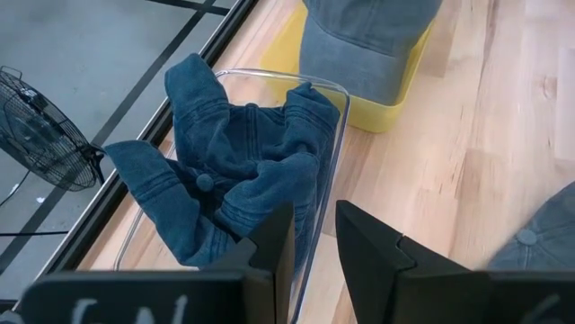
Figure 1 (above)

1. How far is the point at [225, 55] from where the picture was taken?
0.484 metres
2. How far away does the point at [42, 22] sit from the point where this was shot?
2.327 metres
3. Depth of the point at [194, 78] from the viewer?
0.265 metres
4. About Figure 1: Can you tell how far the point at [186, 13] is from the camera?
2.183 metres
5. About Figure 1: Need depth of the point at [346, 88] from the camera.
0.372 metres
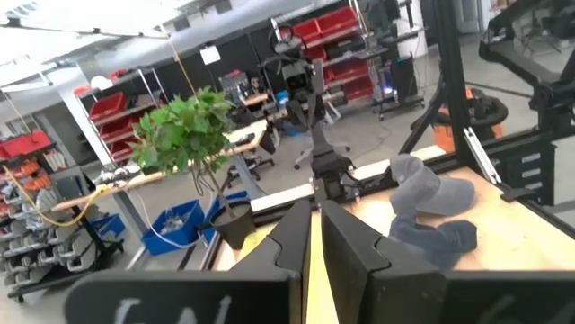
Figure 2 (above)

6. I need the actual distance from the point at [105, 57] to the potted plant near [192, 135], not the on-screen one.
5.647 metres
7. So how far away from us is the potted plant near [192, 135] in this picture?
0.650 metres
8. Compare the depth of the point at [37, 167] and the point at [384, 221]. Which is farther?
the point at [37, 167]
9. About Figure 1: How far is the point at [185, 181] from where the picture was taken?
0.266 metres
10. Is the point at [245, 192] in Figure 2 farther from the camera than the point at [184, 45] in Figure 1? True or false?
true
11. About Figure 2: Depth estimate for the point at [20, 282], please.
2.992 metres
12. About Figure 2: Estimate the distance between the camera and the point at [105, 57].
5.055 metres
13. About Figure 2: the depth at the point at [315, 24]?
4.643 metres
